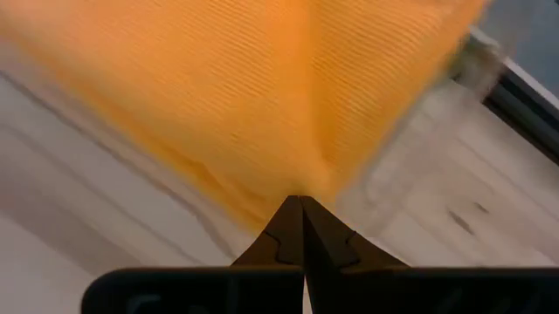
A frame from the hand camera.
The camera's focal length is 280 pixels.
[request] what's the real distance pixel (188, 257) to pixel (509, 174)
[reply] ~25.5 centimeters
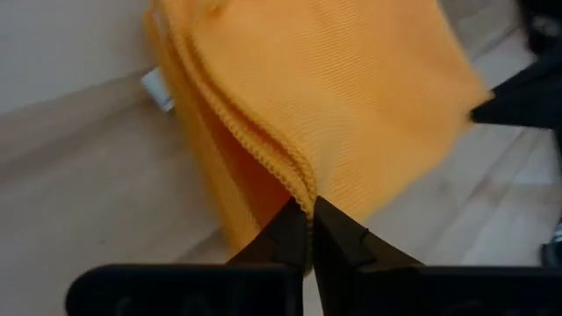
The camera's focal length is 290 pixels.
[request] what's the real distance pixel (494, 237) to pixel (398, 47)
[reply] ~31.9 centimeters
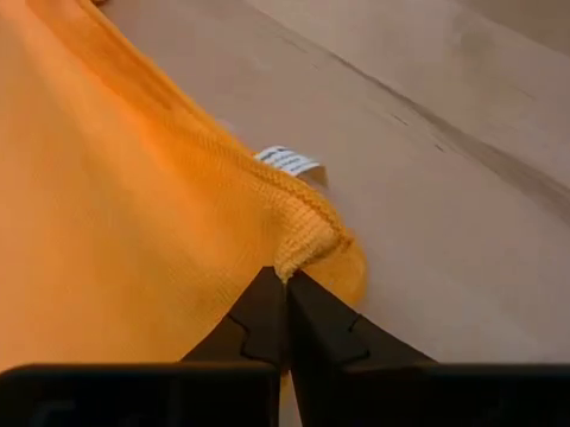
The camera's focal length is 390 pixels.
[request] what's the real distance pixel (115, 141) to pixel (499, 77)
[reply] ~14.7 centimeters
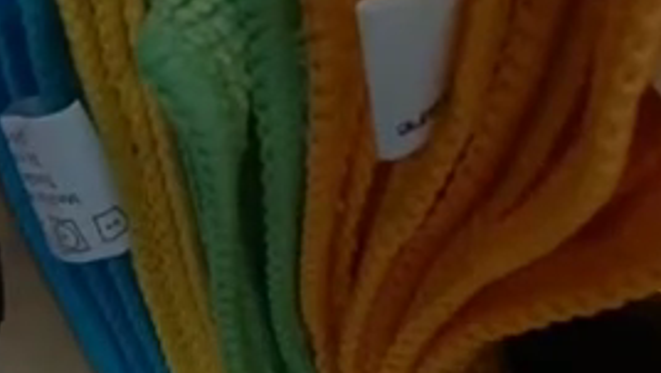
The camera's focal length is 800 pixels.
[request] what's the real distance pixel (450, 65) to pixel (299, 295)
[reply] ~3.1 centimeters
